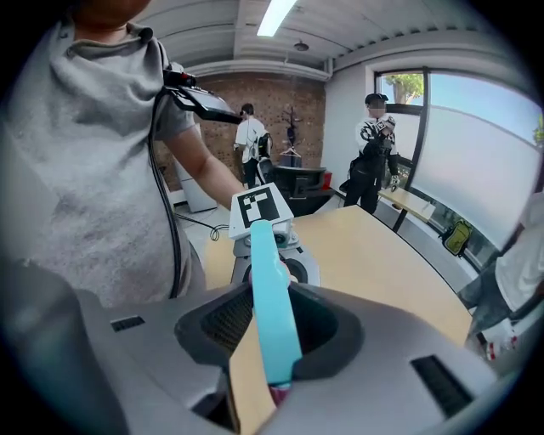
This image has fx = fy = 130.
**Question:** What's the range from the camera to the spot at pixel (228, 145)?
**Answer:** 234.8 cm

**Question:** What's the range from the camera to the spot at pixel (280, 224)?
**Answer:** 17.4 cm

**Question:** What's the range from the camera to the spot at pixel (269, 180)?
**Answer:** 71.3 cm

**Question:** What's the range from the camera to the spot at pixel (240, 160)?
**Answer:** 257.4 cm

**Question:** What's the range from the camera to the spot at pixel (346, 234)?
**Answer:** 59.5 cm

